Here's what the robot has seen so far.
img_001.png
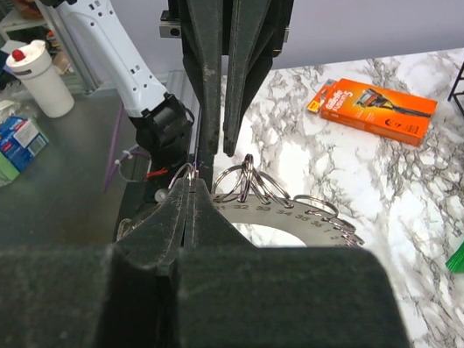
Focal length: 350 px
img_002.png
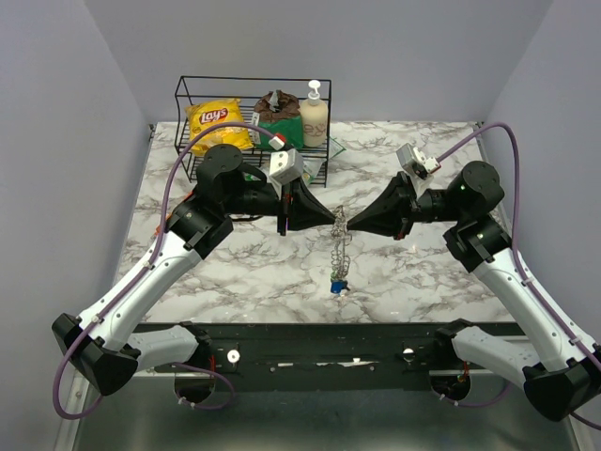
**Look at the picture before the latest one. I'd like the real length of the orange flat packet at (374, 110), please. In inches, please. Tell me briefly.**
Estimated 8.0 in.

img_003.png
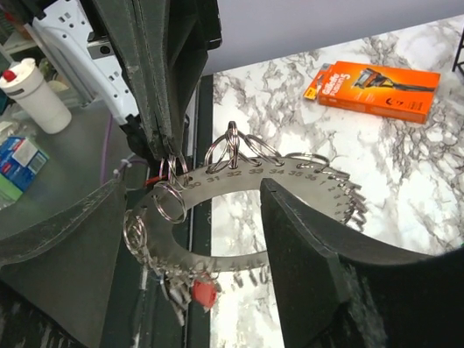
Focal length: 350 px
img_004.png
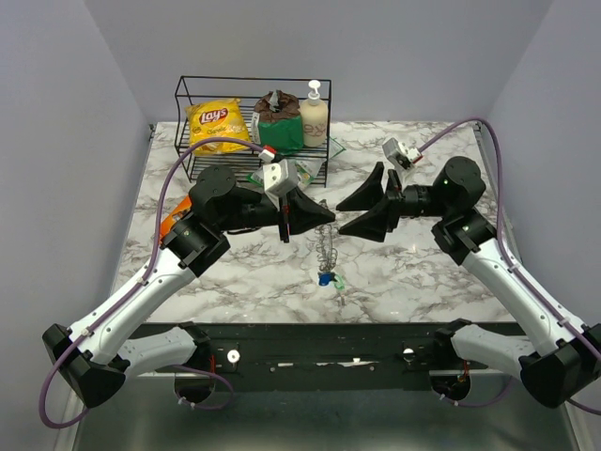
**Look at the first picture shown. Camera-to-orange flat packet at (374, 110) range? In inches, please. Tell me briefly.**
About 24.6 in from the camera.

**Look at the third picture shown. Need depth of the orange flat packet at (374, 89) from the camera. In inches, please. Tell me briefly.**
Roughly 23.4 in from the viewpoint.

